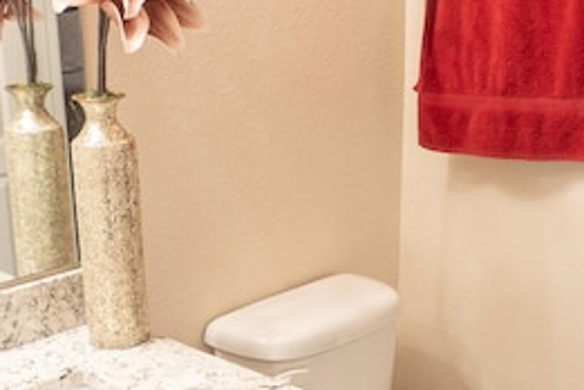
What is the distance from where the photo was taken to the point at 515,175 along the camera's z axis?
208 cm

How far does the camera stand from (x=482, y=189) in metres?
2.13

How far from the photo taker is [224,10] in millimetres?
1724

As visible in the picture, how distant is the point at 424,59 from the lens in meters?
2.06

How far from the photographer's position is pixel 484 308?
2179 millimetres

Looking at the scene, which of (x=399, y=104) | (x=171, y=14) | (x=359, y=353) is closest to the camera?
(x=171, y=14)

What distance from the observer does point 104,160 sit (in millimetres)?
1399

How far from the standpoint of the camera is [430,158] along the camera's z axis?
7.20 ft

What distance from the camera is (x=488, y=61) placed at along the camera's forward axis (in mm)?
1971

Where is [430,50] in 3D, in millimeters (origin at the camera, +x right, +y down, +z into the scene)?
(298, -308, 2051)

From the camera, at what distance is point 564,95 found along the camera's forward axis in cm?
188

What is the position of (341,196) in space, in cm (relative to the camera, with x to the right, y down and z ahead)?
(11, 0, 206)

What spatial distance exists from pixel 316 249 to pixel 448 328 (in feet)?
1.49

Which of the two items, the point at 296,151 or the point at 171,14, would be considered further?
the point at 296,151

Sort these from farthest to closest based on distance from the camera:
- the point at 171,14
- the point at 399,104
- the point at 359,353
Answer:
the point at 399,104 → the point at 359,353 → the point at 171,14

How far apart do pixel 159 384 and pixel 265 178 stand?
61 cm

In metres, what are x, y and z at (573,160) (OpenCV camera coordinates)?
(0.57, -0.07, 1.92)

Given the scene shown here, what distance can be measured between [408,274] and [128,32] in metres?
1.17

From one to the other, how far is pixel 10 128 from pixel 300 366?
670 mm

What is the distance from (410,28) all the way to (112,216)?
986 millimetres

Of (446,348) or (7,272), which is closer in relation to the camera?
(7,272)

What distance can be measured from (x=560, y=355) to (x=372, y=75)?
755 mm

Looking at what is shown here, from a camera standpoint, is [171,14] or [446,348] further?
[446,348]
